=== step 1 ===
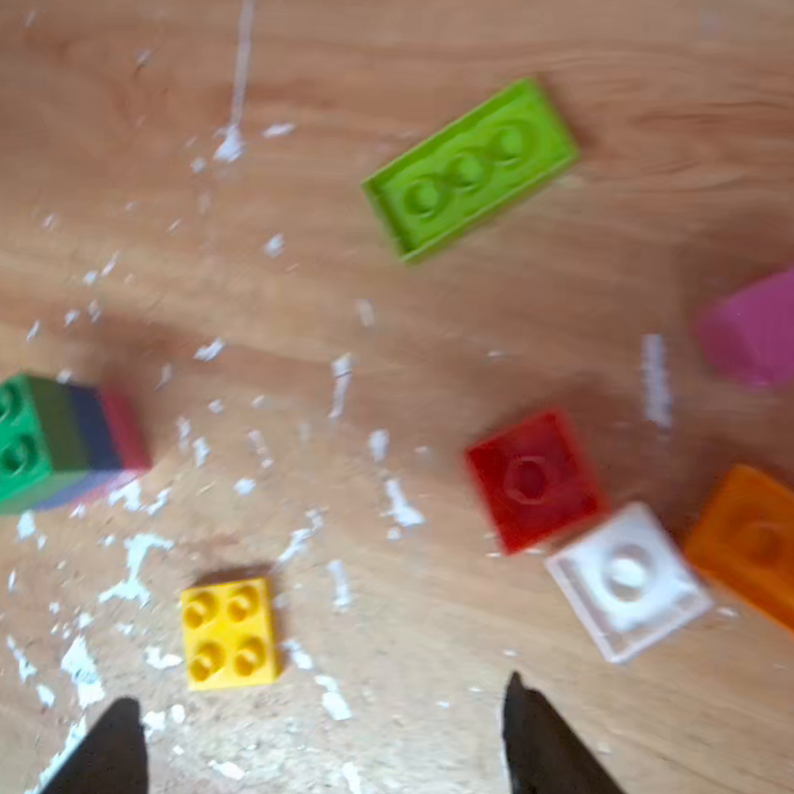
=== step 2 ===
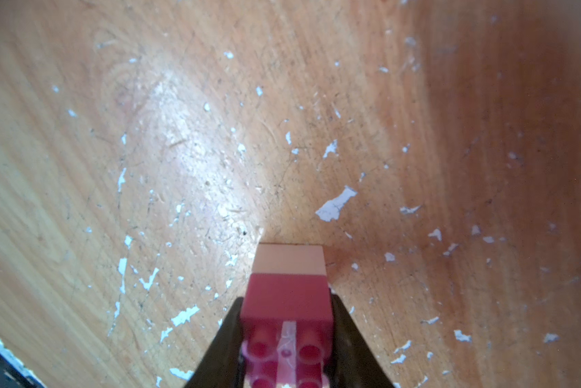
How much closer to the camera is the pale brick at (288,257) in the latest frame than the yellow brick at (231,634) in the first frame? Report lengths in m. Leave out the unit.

0.116

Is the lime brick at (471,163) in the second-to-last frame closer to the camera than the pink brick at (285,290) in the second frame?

no

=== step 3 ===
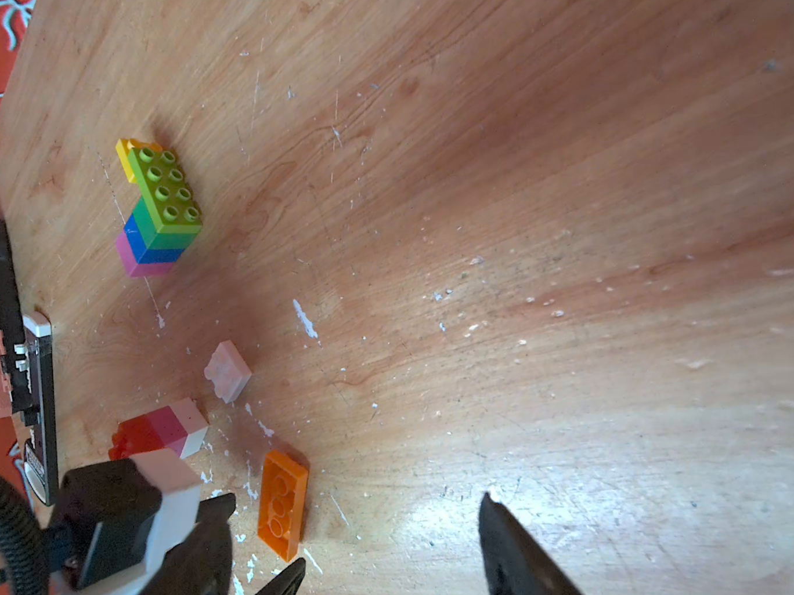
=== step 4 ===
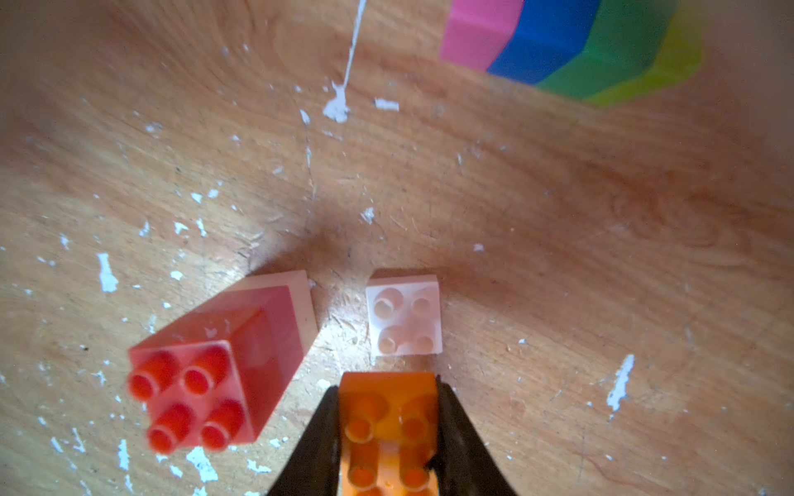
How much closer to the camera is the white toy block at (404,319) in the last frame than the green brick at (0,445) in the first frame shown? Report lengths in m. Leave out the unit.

0.061

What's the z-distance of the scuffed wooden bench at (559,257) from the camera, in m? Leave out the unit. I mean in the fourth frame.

0.122

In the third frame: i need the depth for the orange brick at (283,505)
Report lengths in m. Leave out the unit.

0.263

